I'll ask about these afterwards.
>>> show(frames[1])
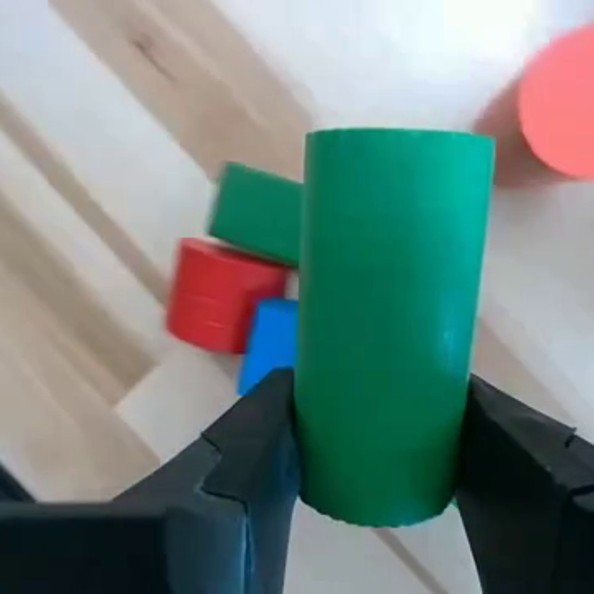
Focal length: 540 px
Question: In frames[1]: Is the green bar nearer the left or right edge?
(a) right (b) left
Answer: (a) right

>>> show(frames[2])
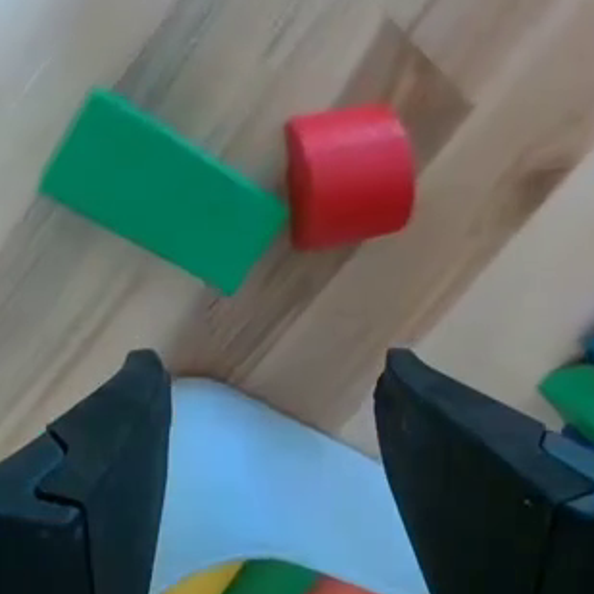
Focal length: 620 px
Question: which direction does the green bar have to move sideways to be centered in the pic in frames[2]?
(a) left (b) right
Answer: (b) right

